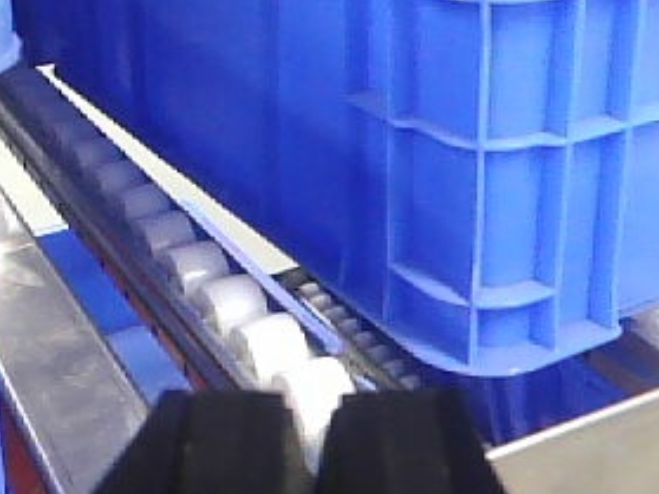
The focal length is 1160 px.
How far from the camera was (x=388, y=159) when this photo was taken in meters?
0.395

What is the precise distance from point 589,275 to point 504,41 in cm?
10.2

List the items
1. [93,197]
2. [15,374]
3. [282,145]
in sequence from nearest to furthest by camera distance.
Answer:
1. [15,374]
2. [282,145]
3. [93,197]

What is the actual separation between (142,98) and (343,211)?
193mm

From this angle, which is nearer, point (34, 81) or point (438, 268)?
point (438, 268)

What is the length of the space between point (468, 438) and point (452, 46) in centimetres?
26.9

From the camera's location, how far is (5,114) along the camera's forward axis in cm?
67.2

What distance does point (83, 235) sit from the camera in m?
0.565

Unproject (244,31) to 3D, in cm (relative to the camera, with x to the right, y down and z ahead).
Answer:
(-3.5, -8.7, 46.6)

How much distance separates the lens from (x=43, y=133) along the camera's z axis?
2.091 ft

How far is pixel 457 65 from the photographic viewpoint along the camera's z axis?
1.180 ft

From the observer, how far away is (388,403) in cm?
10.6

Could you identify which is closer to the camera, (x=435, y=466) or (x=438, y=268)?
(x=435, y=466)

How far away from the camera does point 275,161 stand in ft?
1.563

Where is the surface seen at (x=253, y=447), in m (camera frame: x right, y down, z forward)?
(-0.006, 0.017, 0.100)

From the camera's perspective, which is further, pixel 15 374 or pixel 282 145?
pixel 282 145

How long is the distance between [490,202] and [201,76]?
186 mm

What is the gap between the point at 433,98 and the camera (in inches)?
14.79

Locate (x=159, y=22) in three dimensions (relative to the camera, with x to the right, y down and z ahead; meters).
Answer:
(-0.080, -0.106, 0.541)

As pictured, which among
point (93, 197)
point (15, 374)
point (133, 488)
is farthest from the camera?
point (93, 197)

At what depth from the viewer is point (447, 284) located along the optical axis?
40.2 centimetres

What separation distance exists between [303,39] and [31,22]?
347 millimetres

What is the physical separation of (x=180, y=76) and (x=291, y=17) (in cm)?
12.0
